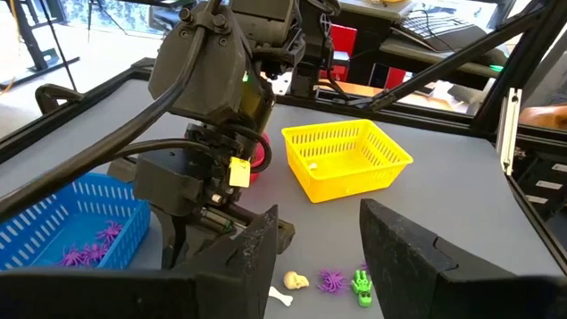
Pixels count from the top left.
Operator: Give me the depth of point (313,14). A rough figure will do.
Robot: Looks like 47 centimeters.
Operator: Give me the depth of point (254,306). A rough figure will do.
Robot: Looks like 7 centimeters.
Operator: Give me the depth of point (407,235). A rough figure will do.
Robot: Looks like 7 centimeters.
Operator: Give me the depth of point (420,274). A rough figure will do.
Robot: Looks like 6 centimeters.
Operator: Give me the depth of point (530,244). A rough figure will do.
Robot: Looks like 36 centimeters.
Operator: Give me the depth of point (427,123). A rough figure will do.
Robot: Looks like 56 centimeters.
